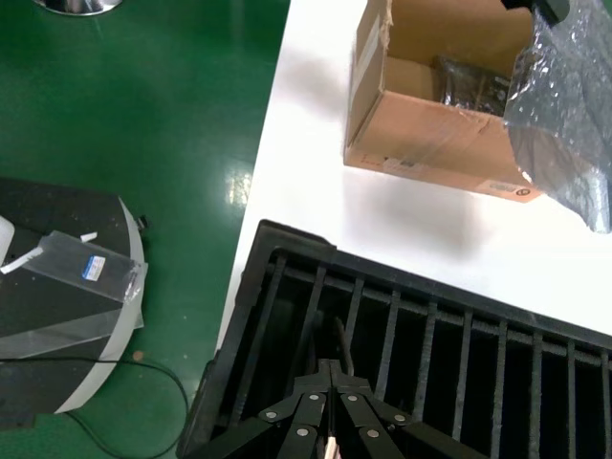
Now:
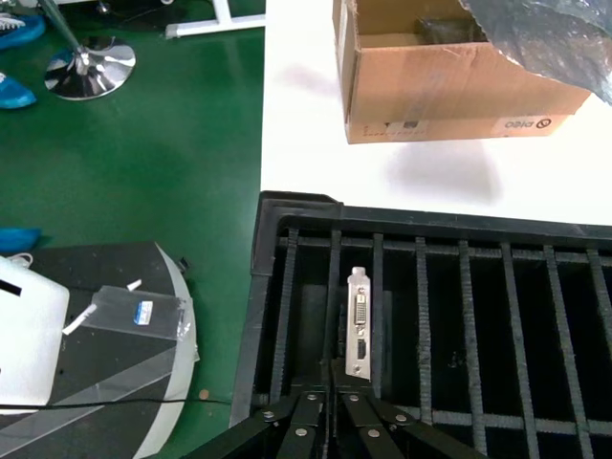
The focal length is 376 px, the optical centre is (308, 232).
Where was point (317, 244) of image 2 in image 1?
[302, 277]
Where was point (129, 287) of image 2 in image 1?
[82, 238]
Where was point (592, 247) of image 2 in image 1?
[539, 332]
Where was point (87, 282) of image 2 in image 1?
[36, 223]
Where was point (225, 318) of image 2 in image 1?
[174, 285]
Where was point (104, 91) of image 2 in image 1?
[89, 11]
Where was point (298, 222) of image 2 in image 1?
[289, 254]
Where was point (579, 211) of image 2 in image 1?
[532, 280]
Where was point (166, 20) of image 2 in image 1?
out of view
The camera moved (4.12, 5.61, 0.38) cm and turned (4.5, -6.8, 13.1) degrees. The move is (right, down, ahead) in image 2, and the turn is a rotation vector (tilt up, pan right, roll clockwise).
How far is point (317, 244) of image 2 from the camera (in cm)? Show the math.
Match in image 1: (302, 277)
Lens distortion: small
Without the rotation = (302, 277) rotated by (-4.5, 6.8, -13.1) degrees = (361, 303)
Disparity in y = 303 − 244 = 59 px
Pixels from centre = 303 − 232 = 71 px
Depth = (focal length × move down − pixels from centre × move ahead) / disparity = (376 × 5.61 − 71 × 0.38) / 59 = (2109.36 − 26.98) / 59 = 2082.38 / 59 = 35.3 cm
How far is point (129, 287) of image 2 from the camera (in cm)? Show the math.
Match in image 1: (82, 238)
Lens distortion: small
Without the rotation = (82, 238) rotated by (-4.5, 6.8, -13.1) degrees = (147, 310)
Disparity in y = 310 − 287 = 23 px
Pixels from centre = 310 − 232 = 78 px
Depth = (focal length × move down − pixels from centre × move ahead) / disparity = (376 × 5.61 − 78 × 0.38) / 23 = (2109.36 − 29.64) / 23 = 2079.72 / 23 = 90.4 cm
